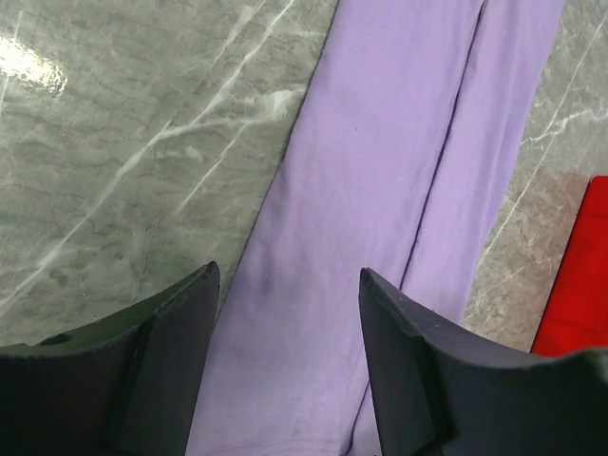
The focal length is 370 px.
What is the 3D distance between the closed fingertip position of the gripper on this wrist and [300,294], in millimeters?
88

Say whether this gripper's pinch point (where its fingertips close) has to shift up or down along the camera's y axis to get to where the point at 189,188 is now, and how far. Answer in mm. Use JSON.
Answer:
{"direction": "up", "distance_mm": 38}

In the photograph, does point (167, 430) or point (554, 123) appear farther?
point (554, 123)

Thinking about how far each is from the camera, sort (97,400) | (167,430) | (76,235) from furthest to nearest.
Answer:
(76,235) → (167,430) → (97,400)

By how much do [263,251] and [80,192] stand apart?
0.096 m

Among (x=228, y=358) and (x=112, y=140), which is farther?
(x=228, y=358)

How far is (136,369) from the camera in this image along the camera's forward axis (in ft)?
0.254

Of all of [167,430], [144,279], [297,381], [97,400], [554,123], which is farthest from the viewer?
[554,123]

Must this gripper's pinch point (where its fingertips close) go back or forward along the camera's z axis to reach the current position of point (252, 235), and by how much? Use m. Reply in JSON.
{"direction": "forward", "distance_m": 0.056}

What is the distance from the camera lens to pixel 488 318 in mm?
398

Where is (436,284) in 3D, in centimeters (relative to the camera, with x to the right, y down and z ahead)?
(11.7, 4.7, 32.3)

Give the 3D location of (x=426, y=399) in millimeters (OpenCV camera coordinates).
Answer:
(23, 32, 69)

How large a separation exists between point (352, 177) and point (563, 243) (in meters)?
0.402

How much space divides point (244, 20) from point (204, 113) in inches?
1.97

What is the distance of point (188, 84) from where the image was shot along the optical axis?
0.558 ft

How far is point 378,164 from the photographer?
25.3cm

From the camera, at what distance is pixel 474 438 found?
0.184ft

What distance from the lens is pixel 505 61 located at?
32.3 cm

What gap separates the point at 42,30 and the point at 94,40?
0.67 inches

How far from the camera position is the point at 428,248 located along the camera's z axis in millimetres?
306

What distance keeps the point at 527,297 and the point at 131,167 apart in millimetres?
466

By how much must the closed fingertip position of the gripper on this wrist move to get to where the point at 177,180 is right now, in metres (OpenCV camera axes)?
(-0.053, -0.042, 0.026)

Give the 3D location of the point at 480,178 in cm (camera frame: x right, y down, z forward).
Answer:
(16.0, -4.7, 33.4)

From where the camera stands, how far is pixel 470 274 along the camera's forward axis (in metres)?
0.356

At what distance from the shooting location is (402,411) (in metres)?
0.084

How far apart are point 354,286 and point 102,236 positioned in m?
0.164

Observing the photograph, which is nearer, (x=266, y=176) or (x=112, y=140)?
(x=112, y=140)
